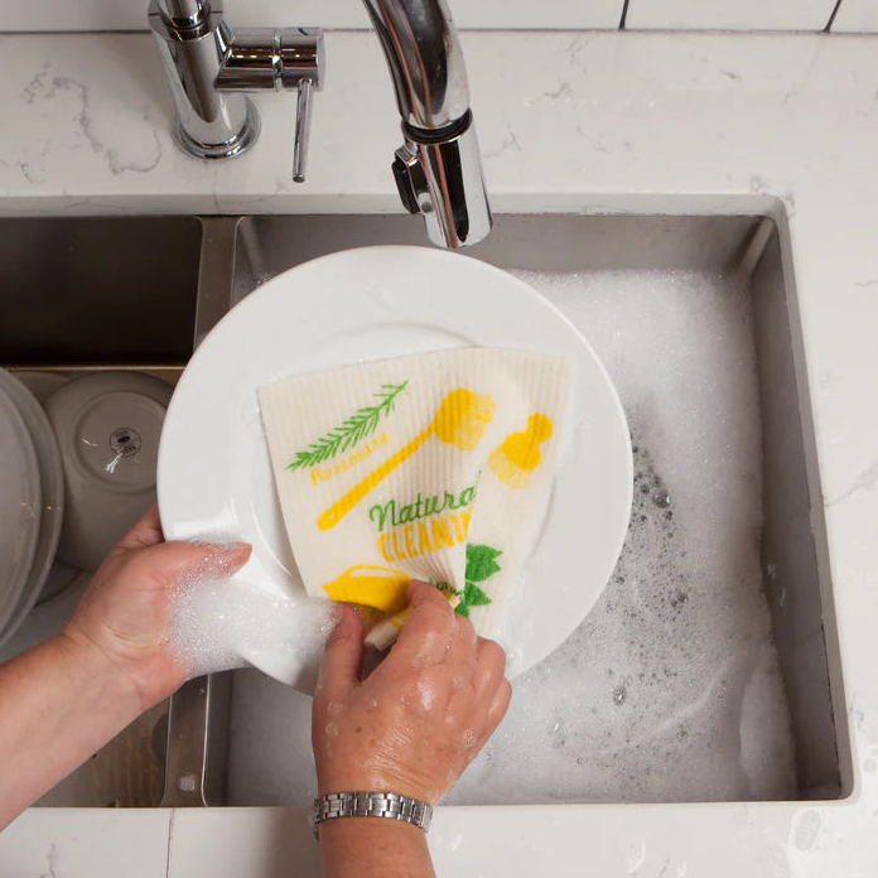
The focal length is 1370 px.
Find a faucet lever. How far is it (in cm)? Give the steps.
Pixel: (302, 130)
Opposite edges: (298, 182), (305, 80)
Size in pixels = √((305 − 298)² + (182 − 80)²) = 102 px
True size ≈ 6.0 cm
Depth = focal length × true size / size in pixels = 1370 × 6.0 / 102 = 80.6 cm
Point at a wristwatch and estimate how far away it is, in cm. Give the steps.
Pixel: (371, 807)
Opposite edges: (314, 806), (432, 810)
Size in pixels = √((432 − 314)² + (810 − 806)²) = 118 px
True size ≈ 6.2 cm
Depth = focal length × true size / size in pixels = 1370 × 6.2 / 118 = 72.0 cm
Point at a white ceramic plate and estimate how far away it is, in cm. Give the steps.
Pixel: (377, 331)
Opposite edges: (188, 368), (631, 474)
Size in pixels = √((631 − 188)² + (474 − 368)²) = 456 px
True size ≈ 26.9 cm
Depth = focal length × true size / size in pixels = 1370 × 26.9 / 456 = 80.8 cm
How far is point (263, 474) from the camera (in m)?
0.817
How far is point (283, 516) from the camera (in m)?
0.812
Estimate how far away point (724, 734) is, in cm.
89.0
